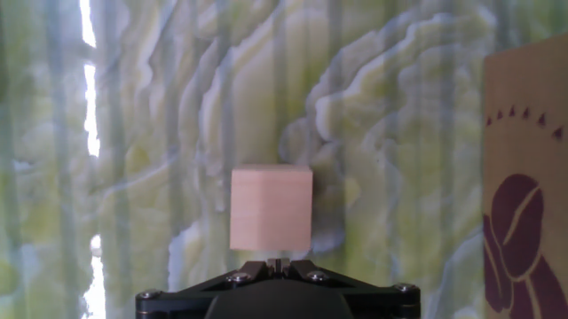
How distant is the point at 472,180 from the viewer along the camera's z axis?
29.7cm

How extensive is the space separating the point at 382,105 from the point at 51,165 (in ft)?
0.80

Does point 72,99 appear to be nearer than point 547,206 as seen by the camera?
No

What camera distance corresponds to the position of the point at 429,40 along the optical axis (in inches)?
11.34

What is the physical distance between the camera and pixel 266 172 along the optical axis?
0.807 feet

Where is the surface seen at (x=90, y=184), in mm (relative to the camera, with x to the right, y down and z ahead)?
(-142, 21, 293)

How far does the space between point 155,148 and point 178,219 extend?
2.16 inches

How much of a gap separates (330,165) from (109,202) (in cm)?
16.4

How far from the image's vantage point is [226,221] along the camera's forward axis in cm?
29.7

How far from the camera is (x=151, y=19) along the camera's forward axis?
284 mm

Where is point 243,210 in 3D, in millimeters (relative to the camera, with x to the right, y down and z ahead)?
(-27, 34, 246)

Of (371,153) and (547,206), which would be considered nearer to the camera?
(547,206)

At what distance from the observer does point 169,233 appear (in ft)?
0.97

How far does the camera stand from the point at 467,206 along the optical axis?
0.30 metres

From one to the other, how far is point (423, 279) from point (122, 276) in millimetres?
225

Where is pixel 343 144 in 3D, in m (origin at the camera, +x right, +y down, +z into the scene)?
(0.042, -0.008, 0.294)

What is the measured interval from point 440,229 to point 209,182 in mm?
175

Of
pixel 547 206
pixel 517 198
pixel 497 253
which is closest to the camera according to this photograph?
pixel 547 206

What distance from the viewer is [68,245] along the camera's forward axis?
0.973 feet

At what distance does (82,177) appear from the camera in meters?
0.29

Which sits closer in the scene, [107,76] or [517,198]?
[517,198]

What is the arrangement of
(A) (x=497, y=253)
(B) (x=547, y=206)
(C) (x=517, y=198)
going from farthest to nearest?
(A) (x=497, y=253), (C) (x=517, y=198), (B) (x=547, y=206)

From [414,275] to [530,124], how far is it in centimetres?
13.6
